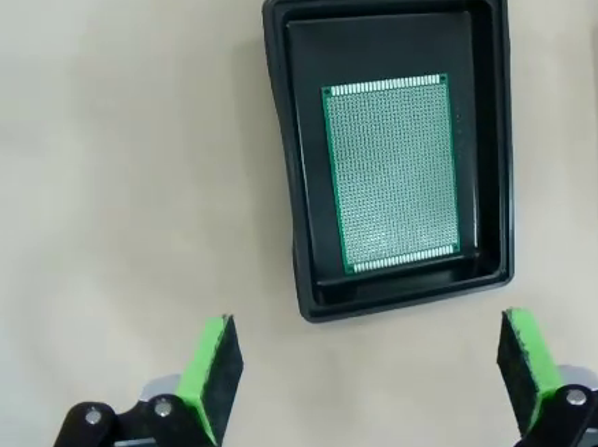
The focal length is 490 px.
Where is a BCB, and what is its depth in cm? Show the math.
Location: (390, 171)
Edge pixels: (384, 79), (406, 262)
Apparent size = sqrt((406 - 384)^2 + (262 - 79)^2) = 184 px
Actual size ≈ 12.0 cm
Depth = focal length * actual size / apparent size = 490 * 12.0 / 184 = 32.0 cm
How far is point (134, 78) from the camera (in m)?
0.26
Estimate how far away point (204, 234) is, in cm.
28.6
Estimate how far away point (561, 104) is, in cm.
32.8
